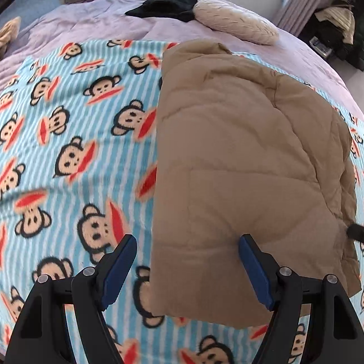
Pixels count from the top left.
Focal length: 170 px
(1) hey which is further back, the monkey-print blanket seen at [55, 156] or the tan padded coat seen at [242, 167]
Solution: the monkey-print blanket
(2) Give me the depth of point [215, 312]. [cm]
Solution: 10 cm
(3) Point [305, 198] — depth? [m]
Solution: 0.12 m
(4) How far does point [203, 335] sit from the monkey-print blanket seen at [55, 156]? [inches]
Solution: 13 in
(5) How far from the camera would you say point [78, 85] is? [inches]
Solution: 10 in
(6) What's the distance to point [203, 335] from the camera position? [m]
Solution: 0.15 m
